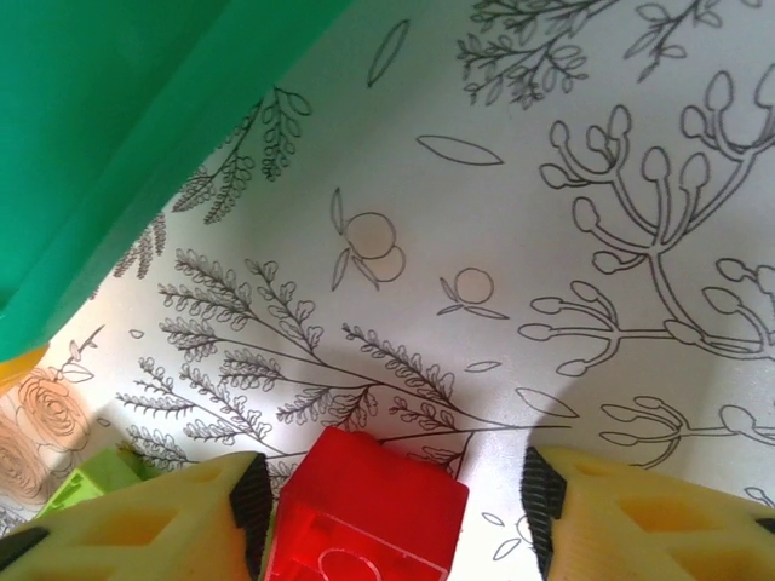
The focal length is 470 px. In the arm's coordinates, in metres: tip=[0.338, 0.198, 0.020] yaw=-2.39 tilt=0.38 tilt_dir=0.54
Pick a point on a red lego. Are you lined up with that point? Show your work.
Red lego: pixel (367, 513)
Going straight down, the gripper lands at: (397, 470)
Error right in the picture: about -0.001 m
Error up in the picture: about 0.001 m
Picture right, in the arm's axes = (cos(yaw), sin(yaw)) = (cos(-2.39), sin(-2.39)) = (-0.731, -0.683)
Picture up, in the arm's axes = (-sin(yaw), cos(yaw)) = (0.683, -0.731)
Move = error right * picture right + error up * picture up = -0.001 * (-0.731, -0.683) + 0.001 * (0.683, -0.731) = (0.001, 0.000) m
New position = tip + move = (0.338, 0.198) + (0.001, 0.000) = (0.339, 0.198) m
Length of the move = sqrt(0.001^2 + 0.000^2) = 0.001 m
Lined up (within 0.02 m)? 0.001 < 0.02, so yes
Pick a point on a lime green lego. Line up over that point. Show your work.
Lime green lego: pixel (116, 469)
Going straight down, the gripper lands at: (397, 470)
Error right in the picture: about -0.080 m
Error up in the picture: about -0.021 m
Picture right, in the arm's axes = (cos(yaw), sin(yaw)) = (cos(-2.39), sin(-2.39)) = (-0.731, -0.683)
Picture up, in the arm's axes = (-sin(yaw), cos(yaw)) = (0.683, -0.731)
Move = error right * picture right + error up * picture up = -0.080 * (-0.731, -0.683) + (-0.021) * (0.683, -0.731) = (0.044, 0.070) m
New position = tip + move = (0.338, 0.198) + (0.044, 0.070) = (0.382, 0.268) m
Length of the move = sqrt(0.044^2 + 0.070^2) = 0.083 m
Lined up before the move (within 0.02 m)? 0.083 >= 0.02, so no
